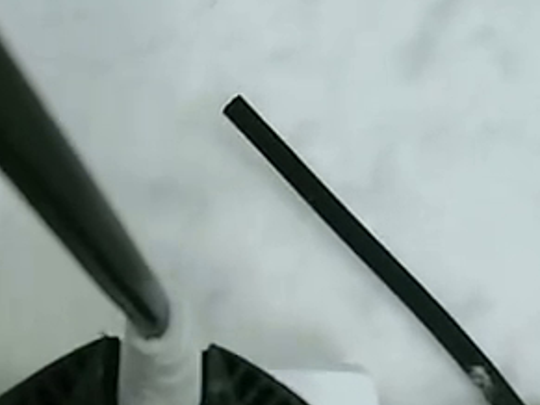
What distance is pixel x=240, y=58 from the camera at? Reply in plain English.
From the viewpoint of this photo, pixel x=240, y=58 is 0.196m away.

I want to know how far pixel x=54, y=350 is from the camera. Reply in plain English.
From where the picture was taken, pixel x=54, y=350 is about 0.164m away.

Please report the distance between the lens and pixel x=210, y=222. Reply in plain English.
Pixel x=210, y=222 is at a depth of 0.179m.

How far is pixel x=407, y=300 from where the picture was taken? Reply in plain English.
Along the camera's viewing axis, pixel x=407, y=300 is 0.172m out.

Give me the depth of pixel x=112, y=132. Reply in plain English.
The camera's distance to pixel x=112, y=132 comes out to 0.185m.

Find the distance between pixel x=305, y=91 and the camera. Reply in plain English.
From the viewpoint of this photo, pixel x=305, y=91 is 0.194m away.

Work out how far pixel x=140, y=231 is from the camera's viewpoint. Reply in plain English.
From where the picture was taken, pixel x=140, y=231 is about 0.176m away.

